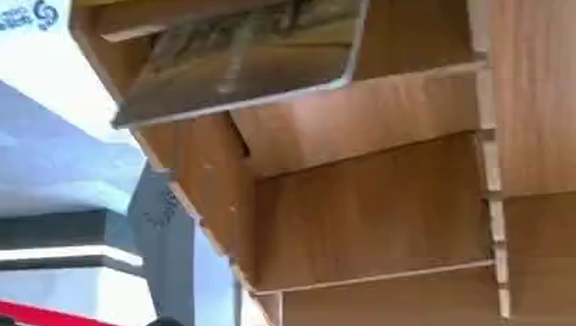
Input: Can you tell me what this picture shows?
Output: A tilted, slightly blurry view of a wooden shelf unit with open compartments, with a flat, dark-and-tan printed panel near the top and a white and grey area on the left.
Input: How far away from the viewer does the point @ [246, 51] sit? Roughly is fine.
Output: 14 cm
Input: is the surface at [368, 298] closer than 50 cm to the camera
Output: Yes
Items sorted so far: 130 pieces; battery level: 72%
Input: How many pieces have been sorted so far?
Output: So far, 130 pieces have been sorted.
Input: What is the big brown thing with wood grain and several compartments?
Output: A wooden shelf unit
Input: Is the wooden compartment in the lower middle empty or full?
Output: Empty
